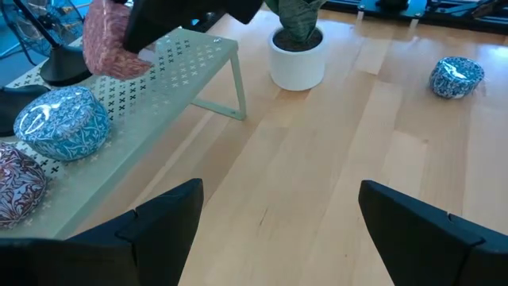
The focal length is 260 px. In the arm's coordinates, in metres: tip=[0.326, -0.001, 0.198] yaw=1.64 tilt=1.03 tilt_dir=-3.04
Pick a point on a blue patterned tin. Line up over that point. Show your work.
Blue patterned tin: pixel (62, 122)
Where the gripper would land: below the picture
Error right in the picture ~ -0.162 m
Error up in the picture ~ 0.083 m
Picture right, in the arm's axes = (cos(yaw), sin(yaw)) = (cos(1.64), sin(1.64)) = (-0.069, 0.998)
Picture up, in the arm's axes = (-sin(yaw), cos(yaw)) = (-0.998, -0.069)
Move = error right * picture right + error up * picture up = -0.162 * (-0.069, 0.998) + 0.083 * (-0.998, -0.069) = (-0.072, -0.167) m
Target = tip + move = (0.326, -0.001) + (-0.072, -0.167) = (0.254, -0.168) m
Length of the move = sqrt((-0.072)**2 + (-0.167)**2) = 0.182 m
Already lined up (within 0.02 m)? 0.182 >= 0.02, so no
